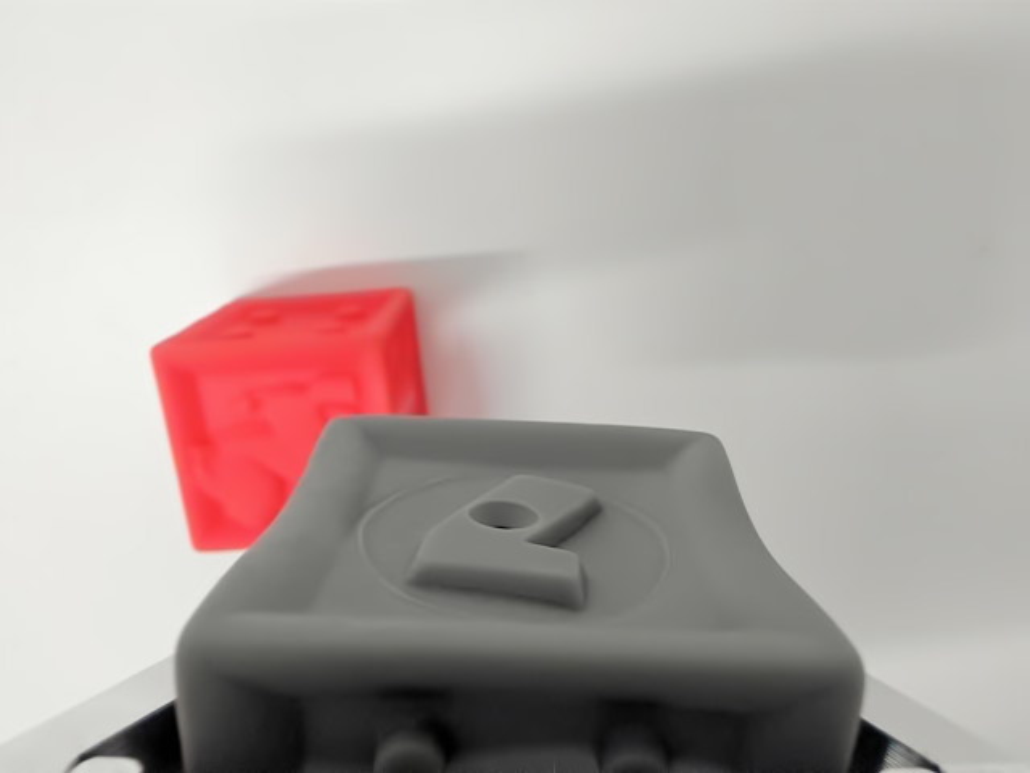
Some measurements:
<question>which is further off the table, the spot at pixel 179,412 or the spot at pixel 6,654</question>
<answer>It's the spot at pixel 179,412.</answer>
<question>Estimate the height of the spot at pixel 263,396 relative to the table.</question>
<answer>Its height is 5.1 cm.</answer>
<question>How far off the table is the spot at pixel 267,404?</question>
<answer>Its height is 5.1 cm.</answer>
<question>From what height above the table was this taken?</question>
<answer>The camera is at 23.8 cm.</answer>
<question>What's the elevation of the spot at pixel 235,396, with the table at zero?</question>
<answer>Its height is 5.1 cm.</answer>
